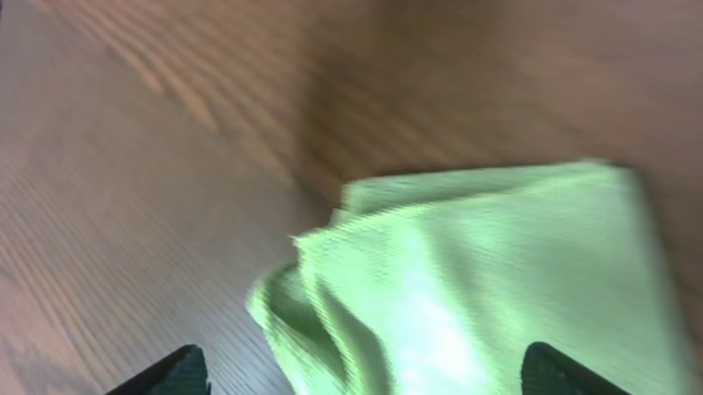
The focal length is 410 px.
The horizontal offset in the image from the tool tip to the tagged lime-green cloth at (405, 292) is 0.020 m right.
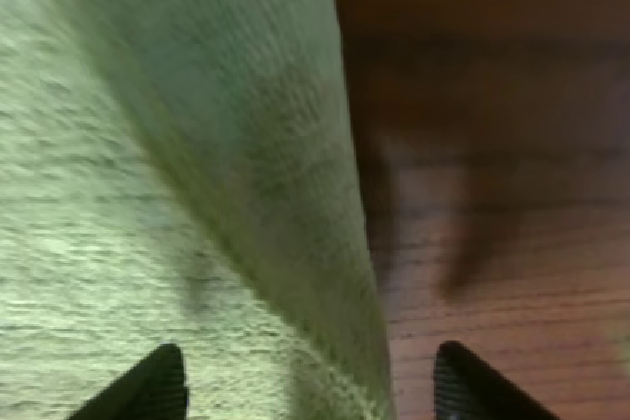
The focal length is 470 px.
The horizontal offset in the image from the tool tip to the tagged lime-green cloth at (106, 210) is 0.035 m left.
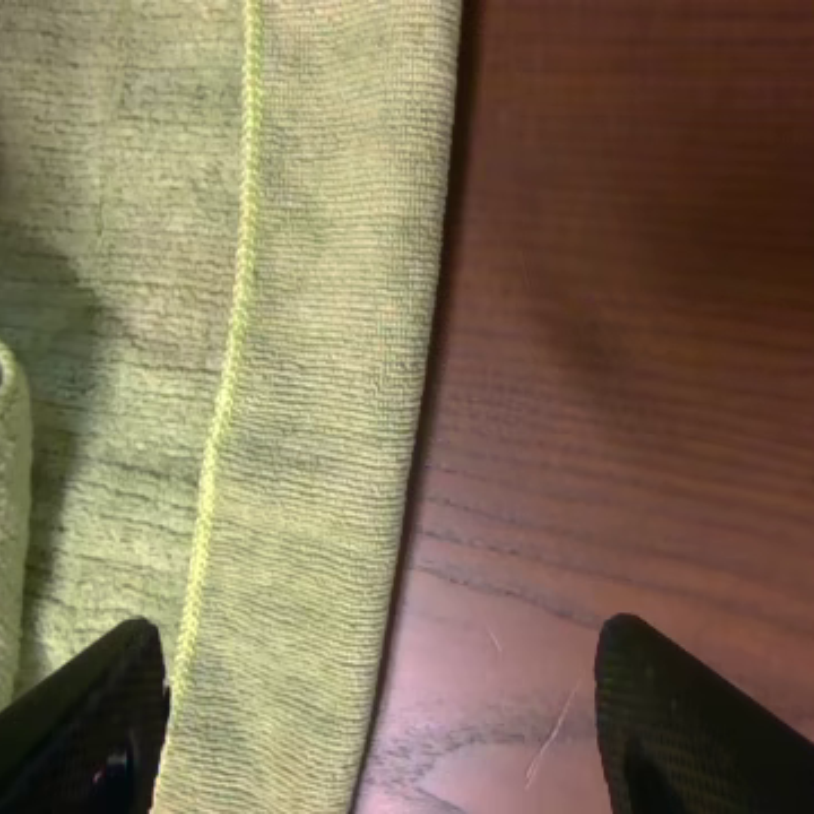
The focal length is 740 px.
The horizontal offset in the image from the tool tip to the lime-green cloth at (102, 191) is 0.076 m left.
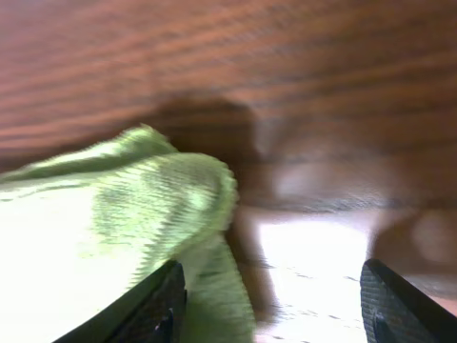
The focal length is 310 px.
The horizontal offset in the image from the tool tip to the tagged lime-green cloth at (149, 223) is 0.034 m left.
